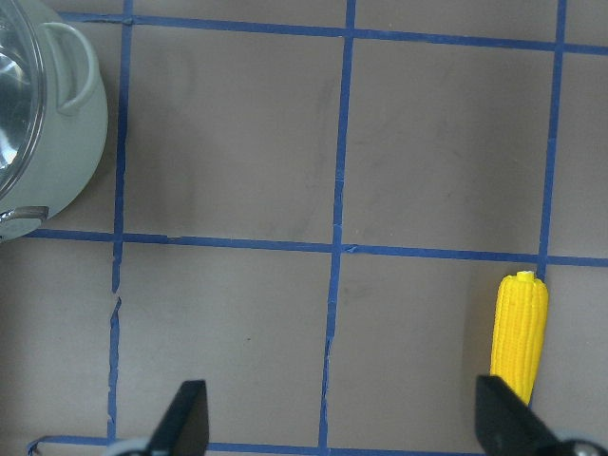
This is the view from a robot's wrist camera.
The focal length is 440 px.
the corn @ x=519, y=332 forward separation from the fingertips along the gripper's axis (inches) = 11.9
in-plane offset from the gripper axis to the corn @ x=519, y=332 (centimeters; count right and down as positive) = +21.1, +8.4
